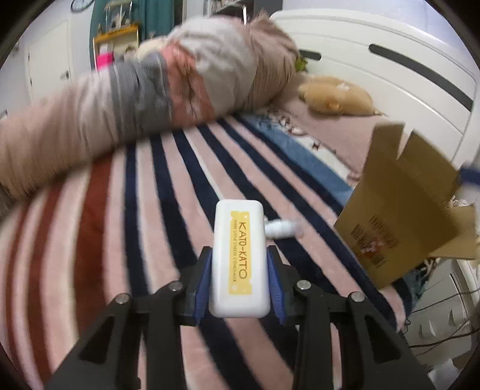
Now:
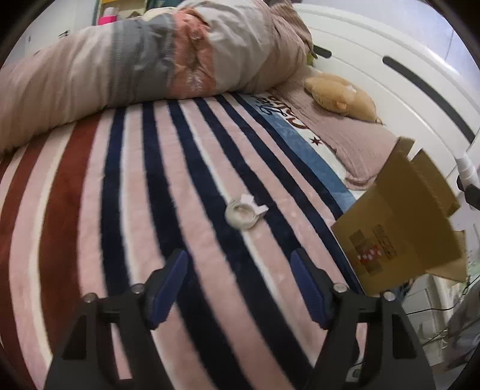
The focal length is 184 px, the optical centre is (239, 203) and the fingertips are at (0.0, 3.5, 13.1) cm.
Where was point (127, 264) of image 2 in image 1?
[146, 275]
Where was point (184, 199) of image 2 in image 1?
[193, 218]
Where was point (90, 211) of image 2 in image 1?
[113, 235]
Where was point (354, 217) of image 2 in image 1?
[351, 213]
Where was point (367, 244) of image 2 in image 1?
[368, 236]
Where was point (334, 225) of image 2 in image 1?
[335, 224]
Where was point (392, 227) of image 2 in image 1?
[388, 216]
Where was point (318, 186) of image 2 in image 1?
[319, 189]
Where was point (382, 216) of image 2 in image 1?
[375, 207]
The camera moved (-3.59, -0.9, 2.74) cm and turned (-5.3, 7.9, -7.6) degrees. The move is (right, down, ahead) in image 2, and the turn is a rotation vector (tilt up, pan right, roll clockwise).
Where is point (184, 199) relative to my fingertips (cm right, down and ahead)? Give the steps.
Same point in image 1: (193, 218)
Lens distortion: small
Corrected for the turn = (193, 218) rotated by (5.3, -7.9, 7.6) degrees = (165, 193)
Parallax in x = 165 − 184 = -19 px
Pixels from centre = 165 − 239 = -74 px
Depth = (focal length × move right − pixels from centre × move ahead) / parallax = (184 × (-3.59) − (-74) × 2.74) / (-19) = (-660.56 − (-202.76)) / (-19) = -457.8 / (-19) = 24.1 cm
Right of the camera ≈ -7.5 cm
Down from the camera ≈ -0.5 cm
From the fingertips = (right, down, depth) − fingertips = (-7.5, -0.5, 24.1) − (0.0, 3.5, 13.1) = (-7.5, -4.0, 11.0) cm
Between the fingers? no
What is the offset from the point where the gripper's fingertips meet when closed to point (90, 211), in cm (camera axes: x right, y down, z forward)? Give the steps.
Same point in image 1: (113, 235)
Lens distortion: too large to triangulate
Estimated depth ≈ 18.3 cm
Right of the camera ≈ -19.6 cm
Down from the camera ≈ 1.2 cm
From the fingertips = (right, down, depth) − fingertips = (-19.6, 1.2, 18.3) − (0.0, 3.5, 13.1) = (-19.6, -2.3, 5.2) cm
Between the fingers? no
